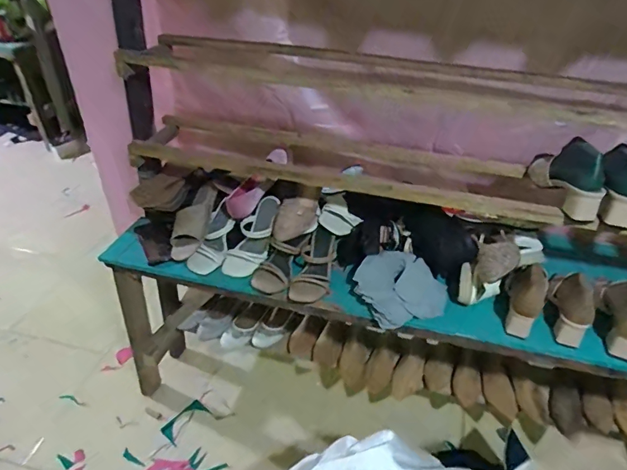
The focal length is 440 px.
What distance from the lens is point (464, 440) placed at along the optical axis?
1428 millimetres

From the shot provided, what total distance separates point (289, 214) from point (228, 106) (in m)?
0.447

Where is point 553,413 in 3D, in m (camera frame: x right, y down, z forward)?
(0.689, 0.514, 1.252)

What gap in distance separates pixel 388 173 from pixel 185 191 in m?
0.557

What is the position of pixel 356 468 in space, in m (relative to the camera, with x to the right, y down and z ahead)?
(0.076, 0.412, 0.775)

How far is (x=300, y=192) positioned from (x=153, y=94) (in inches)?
17.24

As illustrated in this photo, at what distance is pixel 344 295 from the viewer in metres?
1.025

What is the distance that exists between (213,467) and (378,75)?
47.12 inches

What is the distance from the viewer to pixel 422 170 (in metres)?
1.180

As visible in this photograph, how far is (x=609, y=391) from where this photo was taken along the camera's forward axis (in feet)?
4.011

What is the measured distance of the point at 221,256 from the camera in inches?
43.13

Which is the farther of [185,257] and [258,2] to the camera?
[258,2]

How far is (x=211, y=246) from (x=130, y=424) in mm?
731

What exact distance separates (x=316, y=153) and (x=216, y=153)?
0.301 m

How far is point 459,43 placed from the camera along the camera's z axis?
1052mm

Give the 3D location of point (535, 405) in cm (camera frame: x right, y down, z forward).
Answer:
(61.6, 47.3, 120.8)

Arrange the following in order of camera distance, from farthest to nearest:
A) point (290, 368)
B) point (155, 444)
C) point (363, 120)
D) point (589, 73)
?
point (290, 368), point (155, 444), point (363, 120), point (589, 73)

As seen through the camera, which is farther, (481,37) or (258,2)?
(258,2)

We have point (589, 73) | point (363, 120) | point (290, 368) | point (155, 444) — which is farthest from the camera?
point (290, 368)

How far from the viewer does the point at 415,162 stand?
3.897 ft

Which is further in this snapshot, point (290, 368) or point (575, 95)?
point (290, 368)

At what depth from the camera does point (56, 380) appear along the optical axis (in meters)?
1.533

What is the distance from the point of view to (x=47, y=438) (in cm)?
137.6
